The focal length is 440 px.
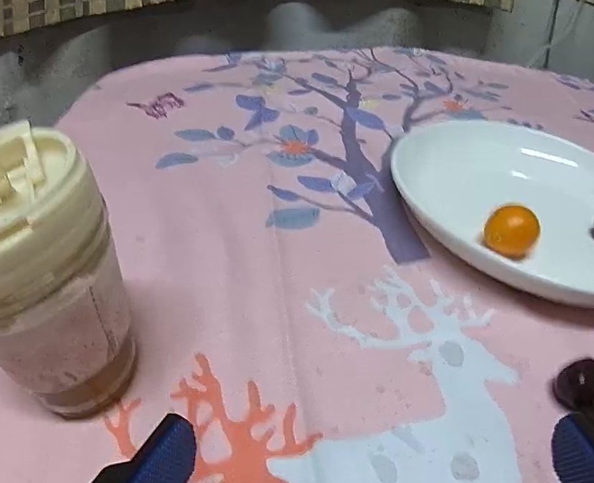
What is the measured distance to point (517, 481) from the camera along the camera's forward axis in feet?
0.52

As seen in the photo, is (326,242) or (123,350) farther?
(326,242)

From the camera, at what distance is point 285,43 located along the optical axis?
1061 millimetres

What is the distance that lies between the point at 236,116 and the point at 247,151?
0.08m

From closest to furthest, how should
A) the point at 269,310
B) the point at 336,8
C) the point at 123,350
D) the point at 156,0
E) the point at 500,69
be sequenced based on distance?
1. the point at 123,350
2. the point at 269,310
3. the point at 500,69
4. the point at 156,0
5. the point at 336,8

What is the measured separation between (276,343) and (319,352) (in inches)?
0.91

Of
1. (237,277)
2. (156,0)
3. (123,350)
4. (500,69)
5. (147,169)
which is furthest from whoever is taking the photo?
(156,0)

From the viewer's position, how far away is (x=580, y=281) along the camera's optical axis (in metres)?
0.25

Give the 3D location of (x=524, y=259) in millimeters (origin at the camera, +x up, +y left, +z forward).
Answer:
(-9, -154, 271)

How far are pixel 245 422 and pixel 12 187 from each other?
142 millimetres

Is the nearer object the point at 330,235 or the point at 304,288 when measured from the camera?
the point at 304,288

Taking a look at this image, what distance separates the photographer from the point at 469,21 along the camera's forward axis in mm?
1060

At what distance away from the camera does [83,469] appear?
0.17m

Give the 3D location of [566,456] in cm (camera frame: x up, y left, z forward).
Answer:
(-5.1, -6.4, 8.3)

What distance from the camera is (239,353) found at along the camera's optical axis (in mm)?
220

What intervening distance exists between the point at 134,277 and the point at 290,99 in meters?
0.31

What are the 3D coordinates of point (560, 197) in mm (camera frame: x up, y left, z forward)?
(46, -234, 346)

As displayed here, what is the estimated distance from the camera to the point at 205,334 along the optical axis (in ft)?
0.75

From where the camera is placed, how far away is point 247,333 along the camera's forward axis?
0.23 m

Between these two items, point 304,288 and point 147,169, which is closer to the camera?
point 304,288

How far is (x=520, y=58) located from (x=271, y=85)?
0.98 metres

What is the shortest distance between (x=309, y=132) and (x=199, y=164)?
0.12 metres

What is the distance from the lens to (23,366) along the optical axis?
153 millimetres
